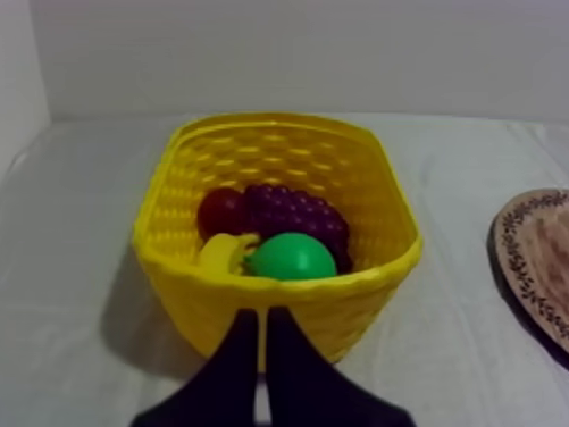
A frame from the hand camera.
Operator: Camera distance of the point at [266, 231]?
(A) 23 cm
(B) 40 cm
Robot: B
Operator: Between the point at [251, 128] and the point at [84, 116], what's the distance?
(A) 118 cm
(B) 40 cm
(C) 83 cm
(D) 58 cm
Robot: B
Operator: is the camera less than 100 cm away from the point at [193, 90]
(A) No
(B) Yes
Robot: B
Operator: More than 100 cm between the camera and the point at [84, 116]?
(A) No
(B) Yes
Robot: A
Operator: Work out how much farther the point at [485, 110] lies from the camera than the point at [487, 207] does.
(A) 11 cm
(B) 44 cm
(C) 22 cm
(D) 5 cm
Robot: C
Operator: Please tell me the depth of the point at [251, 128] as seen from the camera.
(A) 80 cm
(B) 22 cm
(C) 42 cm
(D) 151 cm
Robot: C
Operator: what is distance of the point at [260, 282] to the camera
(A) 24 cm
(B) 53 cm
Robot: A
